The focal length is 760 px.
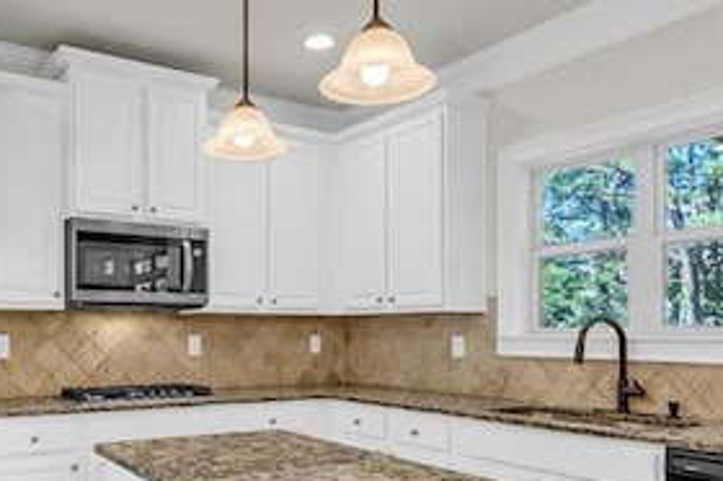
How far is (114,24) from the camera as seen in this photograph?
3.60m

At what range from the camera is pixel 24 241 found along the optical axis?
3454 mm

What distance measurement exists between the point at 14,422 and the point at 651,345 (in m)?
2.76

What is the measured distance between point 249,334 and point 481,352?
4.65ft

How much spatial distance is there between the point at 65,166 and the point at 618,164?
262cm

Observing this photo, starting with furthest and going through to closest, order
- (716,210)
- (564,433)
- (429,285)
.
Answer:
(429,285) > (716,210) > (564,433)

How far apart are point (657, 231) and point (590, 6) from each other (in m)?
1.04

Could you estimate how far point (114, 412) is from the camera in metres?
3.38

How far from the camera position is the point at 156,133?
3861 mm

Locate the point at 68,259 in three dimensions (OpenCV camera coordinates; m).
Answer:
(-1.43, 0.09, 3.54)

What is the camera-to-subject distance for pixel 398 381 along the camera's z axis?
4691mm

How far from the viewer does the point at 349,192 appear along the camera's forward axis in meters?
4.71

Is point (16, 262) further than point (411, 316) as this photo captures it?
No

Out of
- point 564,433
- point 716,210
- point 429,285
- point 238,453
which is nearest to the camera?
point 238,453

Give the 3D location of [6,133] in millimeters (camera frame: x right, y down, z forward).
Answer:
(-1680, -506, 3450)

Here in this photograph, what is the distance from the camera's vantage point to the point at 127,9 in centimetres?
345

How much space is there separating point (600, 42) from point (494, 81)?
593 millimetres

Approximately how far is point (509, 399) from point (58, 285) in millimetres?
2341

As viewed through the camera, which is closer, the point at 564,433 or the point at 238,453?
the point at 238,453

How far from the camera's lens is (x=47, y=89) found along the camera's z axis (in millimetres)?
3591

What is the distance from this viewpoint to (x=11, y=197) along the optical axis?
3.44 m

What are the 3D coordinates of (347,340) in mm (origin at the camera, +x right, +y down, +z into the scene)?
(-121, 688, 5186)

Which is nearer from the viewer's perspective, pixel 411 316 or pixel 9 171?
pixel 9 171
